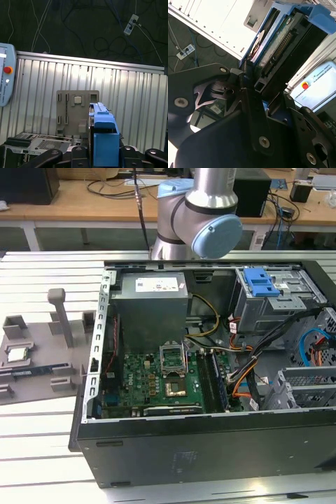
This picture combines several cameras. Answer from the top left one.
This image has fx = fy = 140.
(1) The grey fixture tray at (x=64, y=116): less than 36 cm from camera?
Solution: No
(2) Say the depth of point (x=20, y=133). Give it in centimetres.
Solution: 67.6 cm
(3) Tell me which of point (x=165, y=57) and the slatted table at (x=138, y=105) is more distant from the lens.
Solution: Point (x=165, y=57)
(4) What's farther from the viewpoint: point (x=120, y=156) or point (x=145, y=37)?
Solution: Point (x=145, y=37)
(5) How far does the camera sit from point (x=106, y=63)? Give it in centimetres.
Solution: 68.7 cm
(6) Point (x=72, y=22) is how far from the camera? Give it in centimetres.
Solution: 156.3 cm
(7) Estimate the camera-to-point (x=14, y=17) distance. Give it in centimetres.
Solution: 161.2 cm
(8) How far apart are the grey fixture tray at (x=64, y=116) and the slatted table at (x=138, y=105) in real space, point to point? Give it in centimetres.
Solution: 36.5 cm
